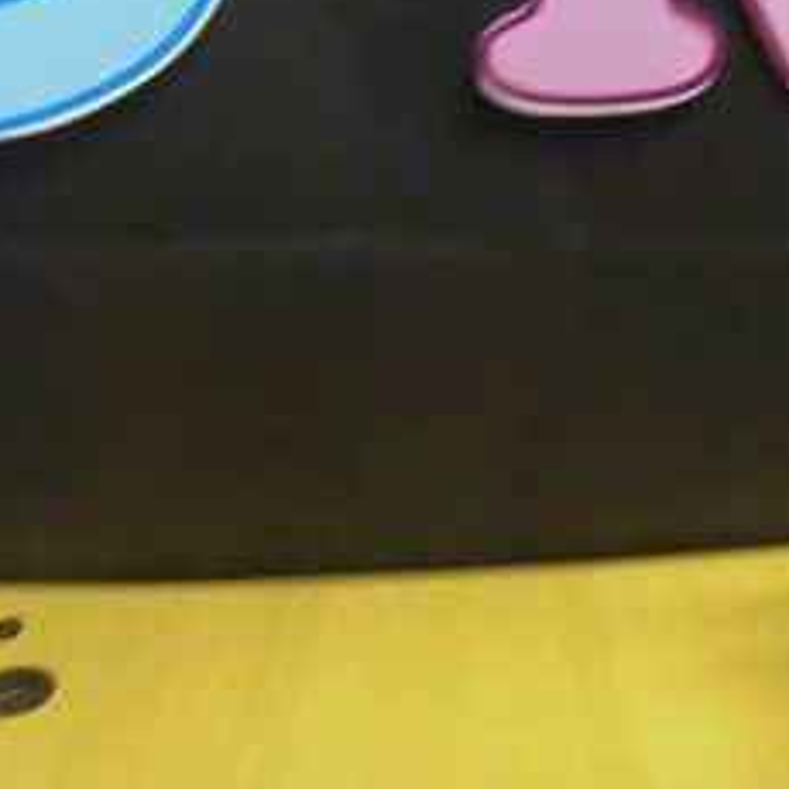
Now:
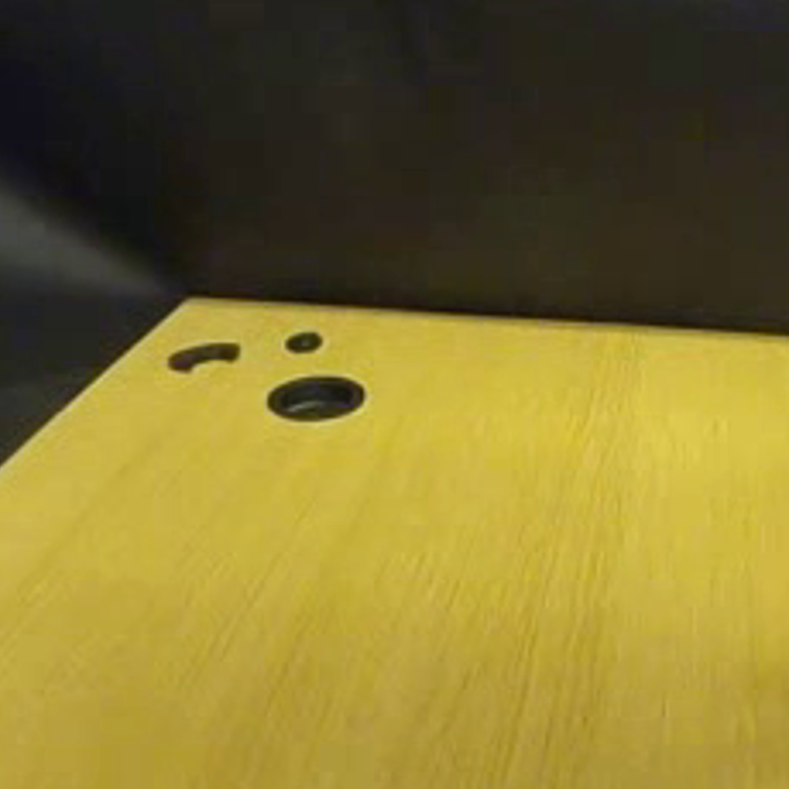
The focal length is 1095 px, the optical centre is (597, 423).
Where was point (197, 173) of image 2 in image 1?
out of view
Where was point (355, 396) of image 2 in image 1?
[50, 683]
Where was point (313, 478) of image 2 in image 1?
out of view
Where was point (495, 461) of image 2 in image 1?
[160, 749]
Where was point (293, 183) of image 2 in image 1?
out of view
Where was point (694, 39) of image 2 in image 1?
[287, 309]
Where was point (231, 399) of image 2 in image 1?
out of view
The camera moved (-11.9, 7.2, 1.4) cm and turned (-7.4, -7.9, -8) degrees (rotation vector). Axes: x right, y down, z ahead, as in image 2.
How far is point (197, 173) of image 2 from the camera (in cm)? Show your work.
In image 1: out of view, so can't triangulate
Depth ≈ 59.4 cm
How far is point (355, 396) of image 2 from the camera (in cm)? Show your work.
In image 1: (50, 683)
Lens distortion: too large to triangulate
Depth ≈ 59.2 cm
